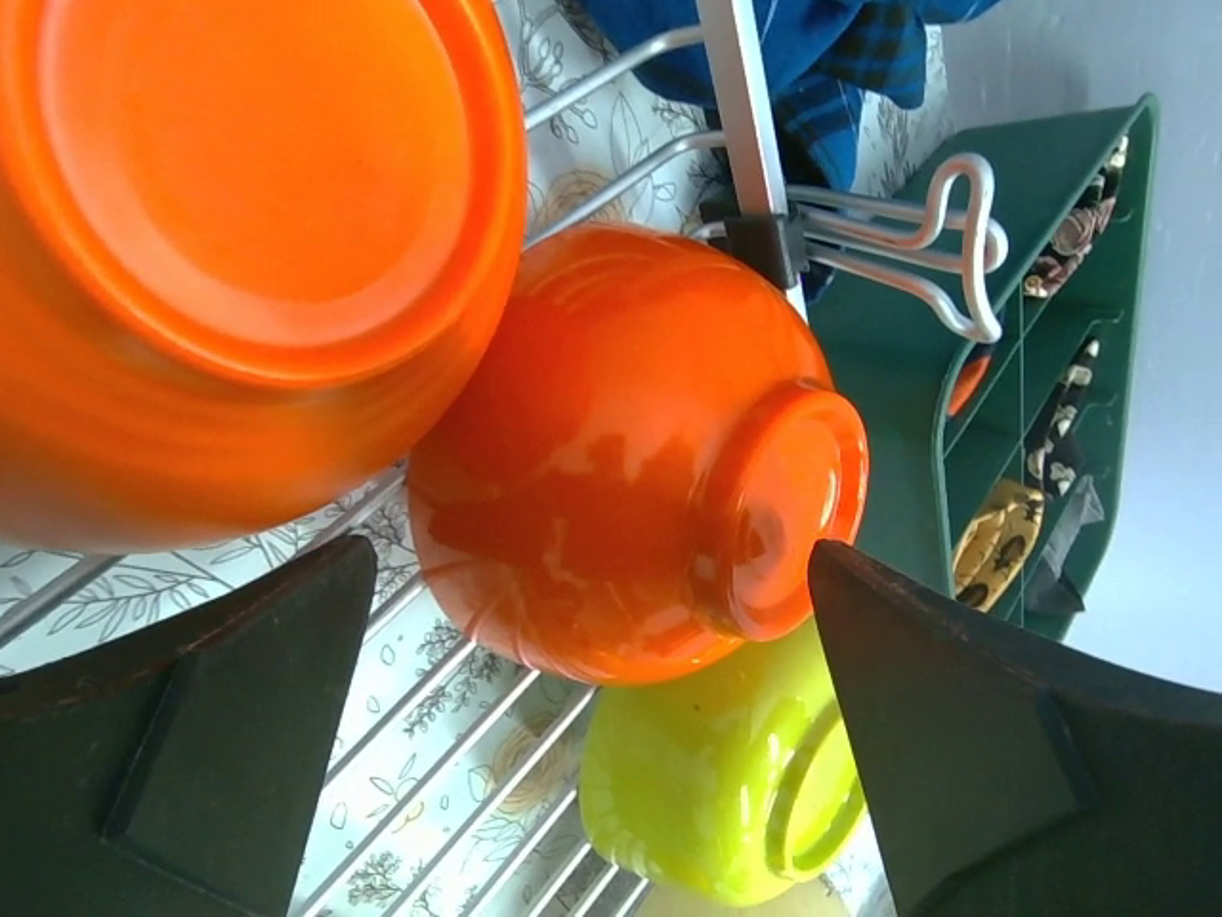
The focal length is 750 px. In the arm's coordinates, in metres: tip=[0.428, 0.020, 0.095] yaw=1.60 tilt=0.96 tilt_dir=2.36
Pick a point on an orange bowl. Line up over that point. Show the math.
Orange bowl: pixel (642, 463)
Going straight down, the gripper lands at: (589, 556)
Error right in the picture: about -0.001 m
Error up in the picture: about 0.022 m
Picture right, in the arm's axes = (cos(yaw), sin(yaw)) = (cos(1.60), sin(1.60)) = (-0.029, 1.000)
Picture up, in the arm's axes = (-sin(yaw), cos(yaw)) = (-1.000, -0.029)
Move = error right * picture right + error up * picture up = -0.001 * (-0.029, 1.000) + 0.022 * (-1.000, -0.029) = (-0.022, -0.002) m
New position = tip + move = (0.428, 0.020) + (-0.022, -0.002) = (0.406, 0.018) m
Distance to move = sqrt((-0.022)^2 + (-0.002)^2) = 0.022 m
Already lined up (within 0.02 m)? 0.022 >= 0.02, so no
